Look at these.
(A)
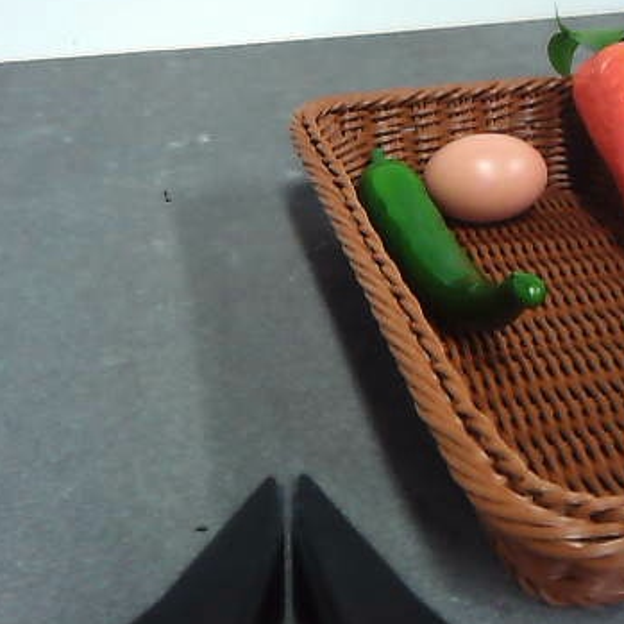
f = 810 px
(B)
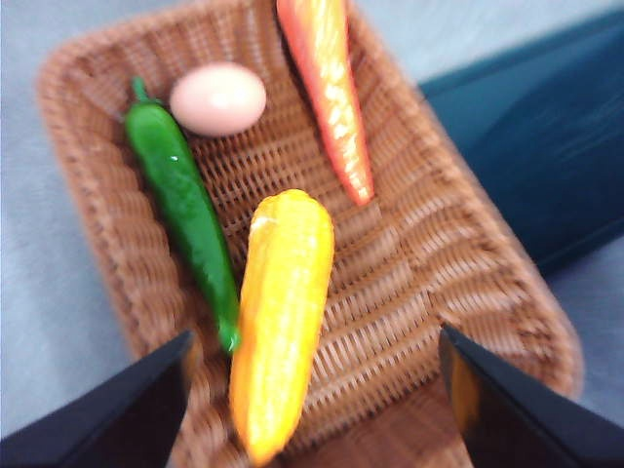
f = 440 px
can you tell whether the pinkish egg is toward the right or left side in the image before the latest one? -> right
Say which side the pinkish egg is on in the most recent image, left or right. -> left
